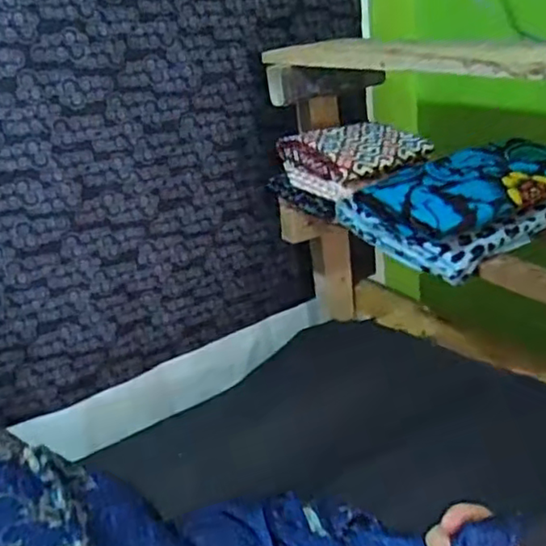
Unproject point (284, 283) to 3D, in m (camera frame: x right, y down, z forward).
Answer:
(0.021, 0.019, 1.122)

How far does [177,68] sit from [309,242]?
36.2 centimetres

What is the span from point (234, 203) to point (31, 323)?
357mm

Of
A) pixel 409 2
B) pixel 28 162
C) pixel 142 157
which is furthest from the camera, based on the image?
pixel 409 2

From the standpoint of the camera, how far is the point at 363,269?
1.204 meters

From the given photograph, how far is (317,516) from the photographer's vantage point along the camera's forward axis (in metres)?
0.590

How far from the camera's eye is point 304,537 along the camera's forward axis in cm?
58.1

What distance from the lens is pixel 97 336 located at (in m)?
0.944

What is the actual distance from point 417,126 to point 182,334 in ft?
1.923

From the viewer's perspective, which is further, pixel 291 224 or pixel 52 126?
pixel 291 224

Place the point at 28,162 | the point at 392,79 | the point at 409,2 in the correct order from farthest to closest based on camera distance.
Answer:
the point at 392,79 → the point at 409,2 → the point at 28,162

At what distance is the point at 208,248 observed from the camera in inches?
40.35

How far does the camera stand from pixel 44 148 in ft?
2.723

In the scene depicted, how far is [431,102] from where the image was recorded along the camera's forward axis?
1150 mm

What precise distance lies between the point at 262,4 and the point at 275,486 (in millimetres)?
716

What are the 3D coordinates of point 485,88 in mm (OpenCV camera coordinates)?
(363, -315, 1069)

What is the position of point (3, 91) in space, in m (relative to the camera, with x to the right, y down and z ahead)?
(-0.331, -0.223, 0.787)

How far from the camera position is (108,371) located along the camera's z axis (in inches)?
38.67

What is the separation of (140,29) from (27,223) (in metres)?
0.303

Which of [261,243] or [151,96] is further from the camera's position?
[261,243]

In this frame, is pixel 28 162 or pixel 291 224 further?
pixel 291 224

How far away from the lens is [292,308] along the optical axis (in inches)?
45.21

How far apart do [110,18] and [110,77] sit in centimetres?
7.5
